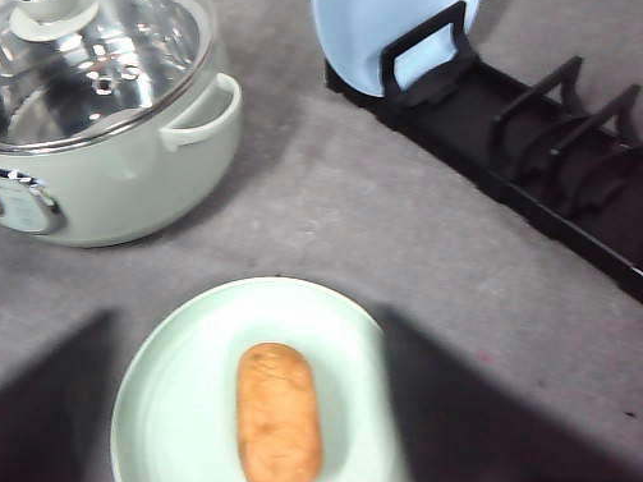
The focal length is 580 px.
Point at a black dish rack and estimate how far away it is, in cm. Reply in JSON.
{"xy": [579, 173], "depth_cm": 46.0}
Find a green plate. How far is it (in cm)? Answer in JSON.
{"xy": [175, 407], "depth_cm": 40.0}
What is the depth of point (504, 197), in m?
0.474
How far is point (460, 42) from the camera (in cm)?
56.0
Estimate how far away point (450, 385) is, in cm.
8.9
